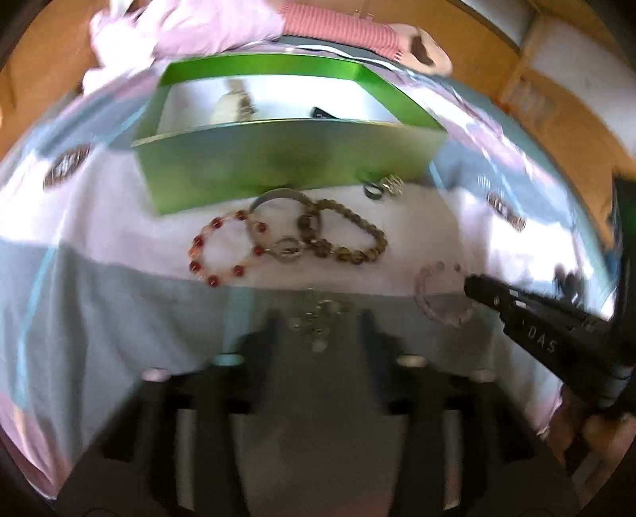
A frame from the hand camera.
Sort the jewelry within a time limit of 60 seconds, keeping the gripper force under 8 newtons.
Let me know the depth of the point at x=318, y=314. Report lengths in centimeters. Close to 15.6 cm.
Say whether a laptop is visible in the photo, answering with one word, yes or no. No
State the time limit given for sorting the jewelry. 60 seconds
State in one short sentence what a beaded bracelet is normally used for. It is worn around the wrist as jewelry.
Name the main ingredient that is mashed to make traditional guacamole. Avocado
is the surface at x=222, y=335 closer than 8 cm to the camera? No.
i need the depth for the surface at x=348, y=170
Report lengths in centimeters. Its depth is about 20.8 cm.
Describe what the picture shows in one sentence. A black gripper is held over a striped grey, pink and white cloth with bracelets and other small jewelry lying near an open green box.
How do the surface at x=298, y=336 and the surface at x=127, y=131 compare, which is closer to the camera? The surface at x=298, y=336 sits closer.
